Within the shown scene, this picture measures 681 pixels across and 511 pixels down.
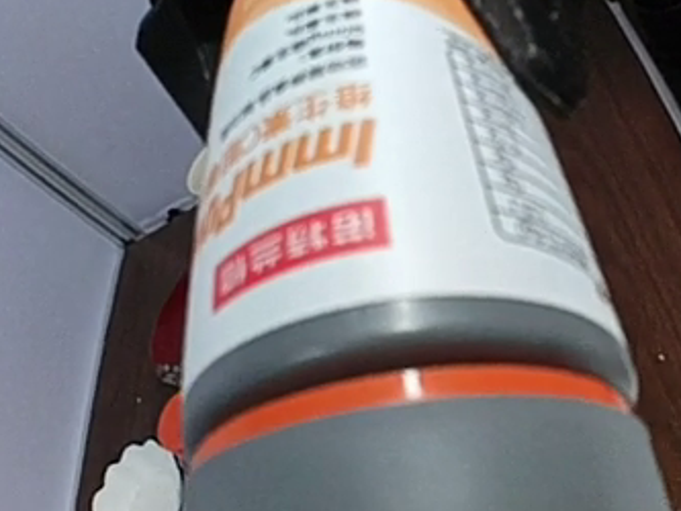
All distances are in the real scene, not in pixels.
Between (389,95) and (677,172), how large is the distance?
1.507 feet

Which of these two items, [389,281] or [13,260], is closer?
[389,281]

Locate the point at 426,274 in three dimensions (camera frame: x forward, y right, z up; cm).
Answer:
(6.3, 0.8, -0.2)

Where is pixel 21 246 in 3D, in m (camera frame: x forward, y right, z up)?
(0.841, -0.419, 0.008)

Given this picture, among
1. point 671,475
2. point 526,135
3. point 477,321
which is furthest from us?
point 671,475

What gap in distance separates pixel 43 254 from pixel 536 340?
90.4cm

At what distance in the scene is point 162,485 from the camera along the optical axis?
0.620 metres

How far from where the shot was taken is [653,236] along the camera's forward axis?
45.4cm

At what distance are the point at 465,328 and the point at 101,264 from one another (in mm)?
955

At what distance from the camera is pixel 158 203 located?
3.223ft

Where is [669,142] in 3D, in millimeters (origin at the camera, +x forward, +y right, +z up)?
(483, 253, 86)

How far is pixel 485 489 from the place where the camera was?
0.170 feet

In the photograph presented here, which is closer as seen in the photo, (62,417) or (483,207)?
(483,207)

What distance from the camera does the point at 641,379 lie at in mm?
407

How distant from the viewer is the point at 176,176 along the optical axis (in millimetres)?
939

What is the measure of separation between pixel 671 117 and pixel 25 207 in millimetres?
787

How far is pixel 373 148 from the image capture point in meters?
0.073

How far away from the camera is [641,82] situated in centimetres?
53.5

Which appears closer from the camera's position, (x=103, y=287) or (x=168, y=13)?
(x=168, y=13)

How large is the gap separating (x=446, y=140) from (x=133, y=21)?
0.768 meters

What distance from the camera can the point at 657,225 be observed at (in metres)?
0.455

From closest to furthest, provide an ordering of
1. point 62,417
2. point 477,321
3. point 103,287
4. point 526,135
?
point 477,321 → point 526,135 → point 62,417 → point 103,287
